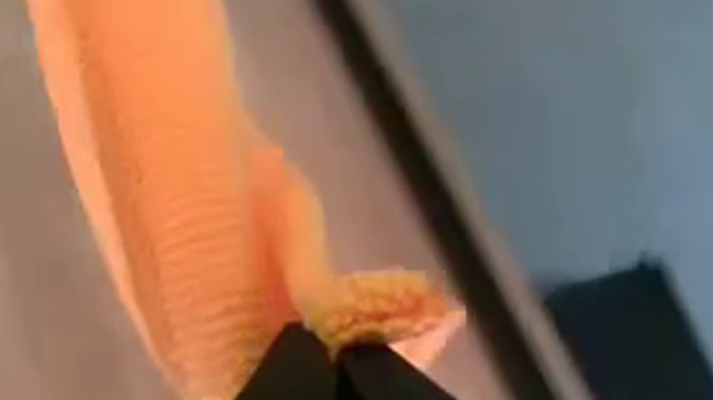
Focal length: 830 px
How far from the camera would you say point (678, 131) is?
roughly 5.2 ft

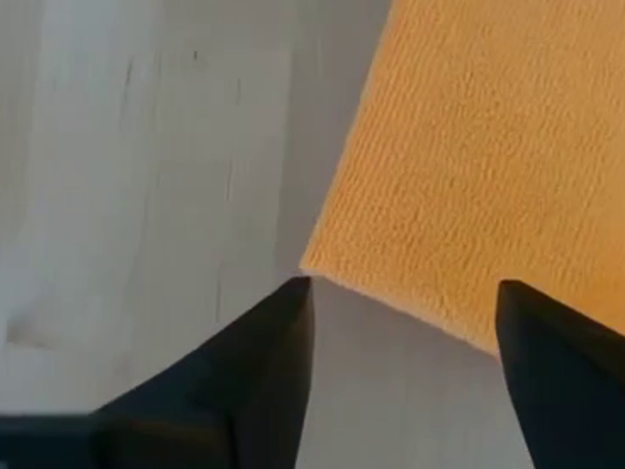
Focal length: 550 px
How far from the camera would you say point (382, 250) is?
roughly 0.5 ft

